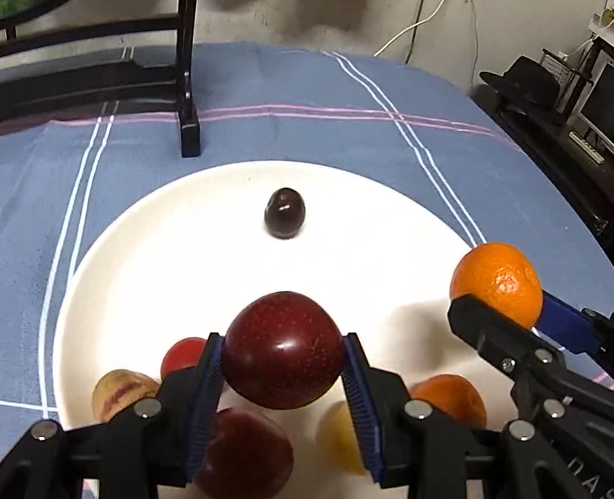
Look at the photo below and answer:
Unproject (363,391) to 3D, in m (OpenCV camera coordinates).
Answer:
(0.015, 0.037, 0.087)

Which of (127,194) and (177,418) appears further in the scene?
(127,194)

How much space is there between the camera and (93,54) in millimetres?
389

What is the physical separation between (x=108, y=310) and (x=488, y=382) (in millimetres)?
218

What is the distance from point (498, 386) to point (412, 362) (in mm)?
57

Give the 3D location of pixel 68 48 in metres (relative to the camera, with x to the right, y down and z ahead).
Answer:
(-0.630, -0.547, 0.684)

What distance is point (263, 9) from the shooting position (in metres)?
0.801

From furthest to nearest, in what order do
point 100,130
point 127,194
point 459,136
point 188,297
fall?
1. point 459,136
2. point 100,130
3. point 127,194
4. point 188,297

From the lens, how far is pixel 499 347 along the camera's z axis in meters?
0.110

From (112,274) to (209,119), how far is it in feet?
0.674

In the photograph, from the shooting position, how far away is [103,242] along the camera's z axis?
0.168 metres

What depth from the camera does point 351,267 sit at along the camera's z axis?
0.766 ft

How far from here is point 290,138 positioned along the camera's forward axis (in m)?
0.314

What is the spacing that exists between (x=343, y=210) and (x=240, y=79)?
0.236 m

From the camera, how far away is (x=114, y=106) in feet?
1.045

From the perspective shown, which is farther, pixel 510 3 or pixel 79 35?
pixel 510 3

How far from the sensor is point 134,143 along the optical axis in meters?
0.285

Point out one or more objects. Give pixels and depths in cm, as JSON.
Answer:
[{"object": "yellow fruit", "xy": [340, 439], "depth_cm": 13.9}, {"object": "small dark fruit", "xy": [285, 213], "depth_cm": 22.2}, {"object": "speckled tan fruit", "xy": [122, 393], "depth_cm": 11.2}, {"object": "white plate", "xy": [177, 242], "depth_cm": 20.4}, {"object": "black stand", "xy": [50, 73], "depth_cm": 24.0}, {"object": "small red fruit", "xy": [183, 355], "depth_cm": 14.4}]
